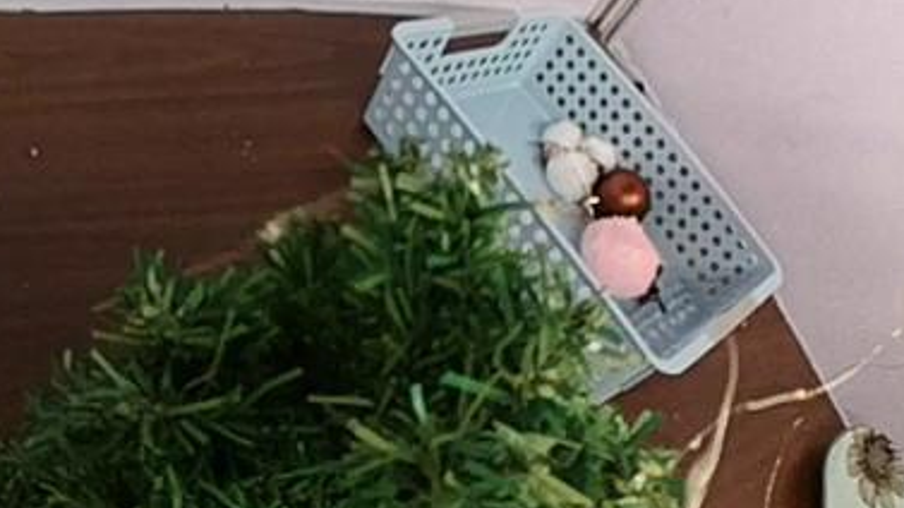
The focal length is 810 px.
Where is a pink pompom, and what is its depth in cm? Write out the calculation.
Location: (622, 259)
Edges: (598, 221), (644, 294)
Apparent size = √((644 - 598)² + (294 - 221)²) = 86 px
Physical size ≈ 6.4 cm
Distance = focal length × physical size / apparent size = 810 × 6.4 / 86 = 60.3 cm
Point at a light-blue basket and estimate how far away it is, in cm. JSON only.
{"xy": [495, 94], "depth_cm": 67.3}
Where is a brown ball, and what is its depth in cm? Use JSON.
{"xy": [622, 195], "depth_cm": 60.4}
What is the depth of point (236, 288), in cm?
19.0
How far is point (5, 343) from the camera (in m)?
0.397
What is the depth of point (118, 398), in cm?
15.9
